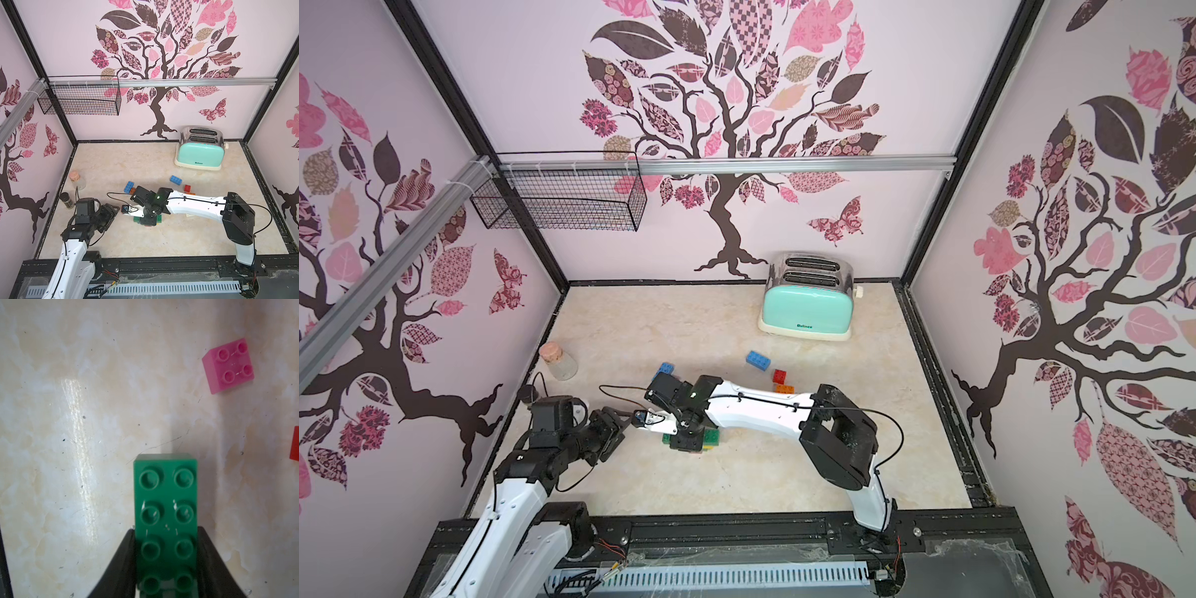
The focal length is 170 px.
For this image, determine the depth of the surface at x=108, y=574. Use metres.
0.068 m
How far does the green eight-stud plastic brick at x=165, y=495 sit from the surface at x=127, y=584? Use metres.
0.033 m
Judging from the image, how far is the surface at x=155, y=384 from the surface at x=104, y=426? Use metres.
0.055 m
Along the viewing direction, how far away is the green eight-stud plastic brick at x=165, y=495? Use metres.
0.077 m
Which is farther out, the surface at x=127, y=584 or the surface at x=41, y=476?
the surface at x=41, y=476
